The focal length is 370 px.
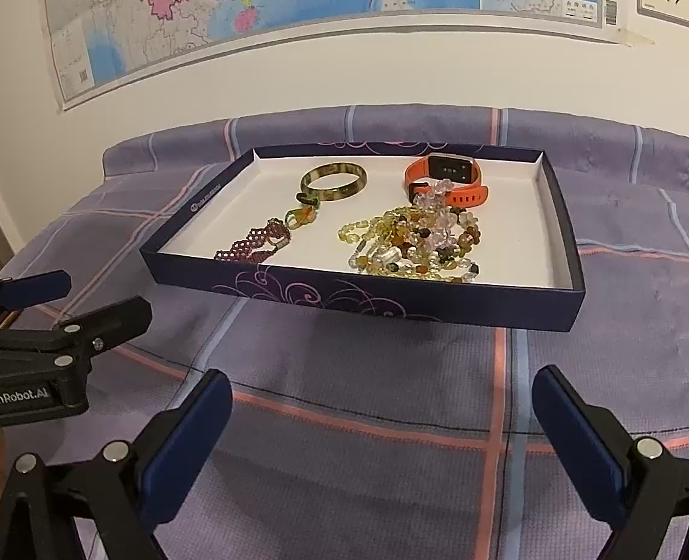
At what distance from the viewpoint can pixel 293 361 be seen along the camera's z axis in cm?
20.1

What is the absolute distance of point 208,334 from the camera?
22.5cm

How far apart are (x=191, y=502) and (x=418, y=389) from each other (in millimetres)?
125

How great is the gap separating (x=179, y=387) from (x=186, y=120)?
45.7 centimetres

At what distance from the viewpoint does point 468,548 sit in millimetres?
111

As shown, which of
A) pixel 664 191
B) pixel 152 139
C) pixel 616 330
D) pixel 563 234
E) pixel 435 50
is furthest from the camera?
pixel 152 139

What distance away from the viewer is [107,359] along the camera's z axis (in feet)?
0.72

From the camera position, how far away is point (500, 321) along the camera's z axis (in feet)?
0.61

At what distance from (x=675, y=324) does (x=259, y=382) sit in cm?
24.8

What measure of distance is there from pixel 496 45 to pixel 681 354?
0.34 meters

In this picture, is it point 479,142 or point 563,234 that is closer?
point 563,234

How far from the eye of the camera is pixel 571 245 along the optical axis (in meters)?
0.19

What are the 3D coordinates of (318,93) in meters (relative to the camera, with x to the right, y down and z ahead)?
(-0.037, -0.229, 0.420)

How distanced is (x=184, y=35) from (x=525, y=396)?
0.57m

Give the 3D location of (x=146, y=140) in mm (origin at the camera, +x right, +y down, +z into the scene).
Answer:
(-334, -225, 525)

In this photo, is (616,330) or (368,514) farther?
(616,330)

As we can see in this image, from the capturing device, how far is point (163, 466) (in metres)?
0.07

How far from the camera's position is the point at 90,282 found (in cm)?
29.2

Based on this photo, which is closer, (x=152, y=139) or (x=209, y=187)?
(x=209, y=187)

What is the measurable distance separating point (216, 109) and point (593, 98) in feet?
1.61

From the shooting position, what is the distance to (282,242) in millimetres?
281

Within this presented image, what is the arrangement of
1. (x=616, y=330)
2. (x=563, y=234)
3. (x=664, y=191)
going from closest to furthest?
(x=616, y=330) < (x=563, y=234) < (x=664, y=191)

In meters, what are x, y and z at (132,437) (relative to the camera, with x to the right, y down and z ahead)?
(-0.120, 0.088, 0.171)
